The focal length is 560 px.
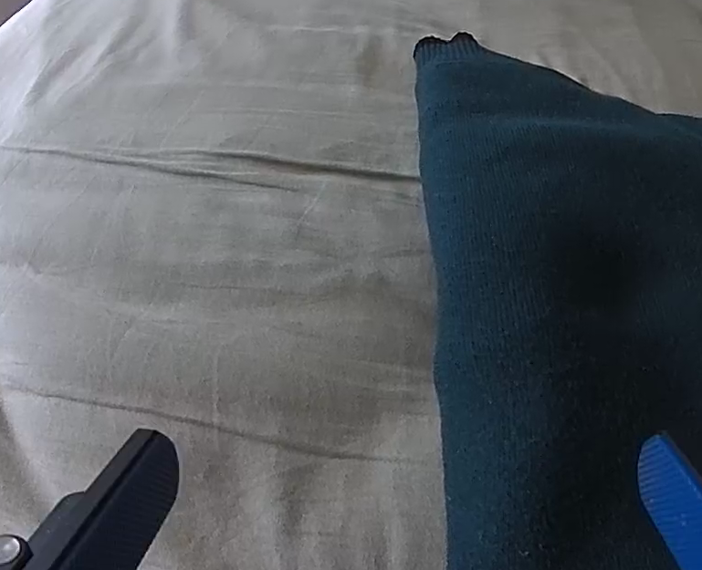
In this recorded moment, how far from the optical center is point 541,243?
0.185m

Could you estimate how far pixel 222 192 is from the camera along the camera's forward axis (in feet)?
0.914

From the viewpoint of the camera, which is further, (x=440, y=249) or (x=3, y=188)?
(x=3, y=188)

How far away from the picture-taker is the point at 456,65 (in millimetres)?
278

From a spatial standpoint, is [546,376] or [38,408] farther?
[38,408]

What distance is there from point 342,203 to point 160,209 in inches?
3.71

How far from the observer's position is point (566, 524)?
12.8 cm

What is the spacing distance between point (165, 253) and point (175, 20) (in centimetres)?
26.7

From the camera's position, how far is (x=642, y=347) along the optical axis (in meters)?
0.161

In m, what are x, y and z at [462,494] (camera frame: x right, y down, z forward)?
(0.030, 0.058, 0.145)

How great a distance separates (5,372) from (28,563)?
0.616 ft

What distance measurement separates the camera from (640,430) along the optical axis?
0.143 meters

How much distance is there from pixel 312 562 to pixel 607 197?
6.74 inches

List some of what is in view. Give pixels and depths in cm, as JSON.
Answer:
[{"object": "beige wrinkled bed cover", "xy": [86, 230], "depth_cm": 26.9}, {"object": "dark teal knitted garment", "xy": [660, 329], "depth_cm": 16.5}]

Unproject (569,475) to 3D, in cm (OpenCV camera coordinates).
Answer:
(5.7, 5.1, 13.5)

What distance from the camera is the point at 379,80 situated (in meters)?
0.338

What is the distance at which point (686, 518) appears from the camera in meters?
0.079

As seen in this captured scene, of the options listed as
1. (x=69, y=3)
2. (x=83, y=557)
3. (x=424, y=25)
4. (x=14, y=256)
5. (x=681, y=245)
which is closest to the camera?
(x=83, y=557)
